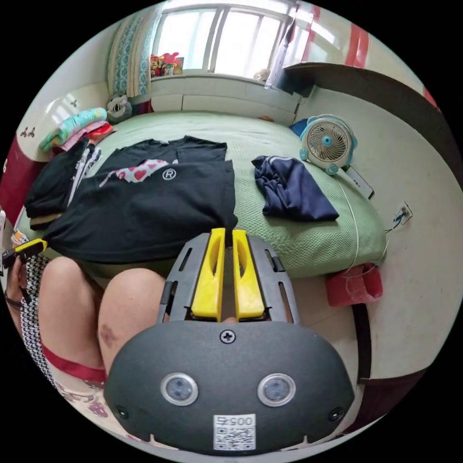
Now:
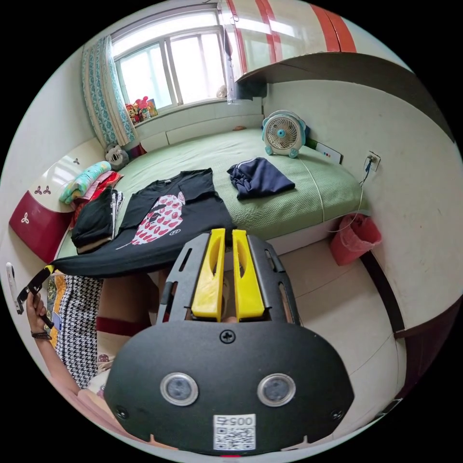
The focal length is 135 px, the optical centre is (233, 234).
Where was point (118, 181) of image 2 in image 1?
[108, 135]
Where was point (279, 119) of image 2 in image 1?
[330, 125]
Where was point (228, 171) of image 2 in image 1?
[253, 162]
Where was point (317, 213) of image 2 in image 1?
[348, 261]
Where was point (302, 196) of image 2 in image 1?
[342, 235]
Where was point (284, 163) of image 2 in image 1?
[322, 179]
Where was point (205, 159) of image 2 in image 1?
[222, 136]
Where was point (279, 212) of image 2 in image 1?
[314, 252]
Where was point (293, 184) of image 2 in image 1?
[336, 215]
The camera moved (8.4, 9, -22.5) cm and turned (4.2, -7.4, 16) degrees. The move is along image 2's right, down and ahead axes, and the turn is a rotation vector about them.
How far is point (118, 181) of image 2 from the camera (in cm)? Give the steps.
In image 1: (108, 135)
Lens distortion: too large to triangulate
Estimated depth ≈ 103.1 cm
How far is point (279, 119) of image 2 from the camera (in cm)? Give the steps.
In image 1: (330, 125)
Lens distortion: too large to triangulate
Estimated depth ≈ 64.4 cm
